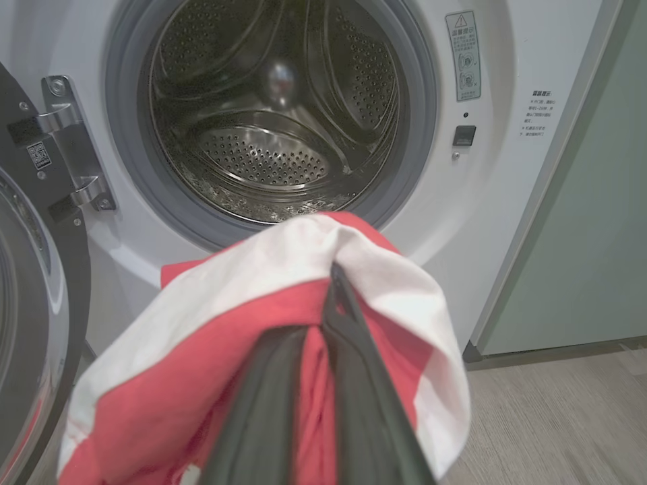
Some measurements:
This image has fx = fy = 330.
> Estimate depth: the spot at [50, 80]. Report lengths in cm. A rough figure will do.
29 cm
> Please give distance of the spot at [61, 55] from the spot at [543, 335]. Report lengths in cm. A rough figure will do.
78 cm
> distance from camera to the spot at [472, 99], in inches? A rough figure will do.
13 in
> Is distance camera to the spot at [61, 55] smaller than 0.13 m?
No
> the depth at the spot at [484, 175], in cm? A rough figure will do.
38 cm
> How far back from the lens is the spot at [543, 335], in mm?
599 mm
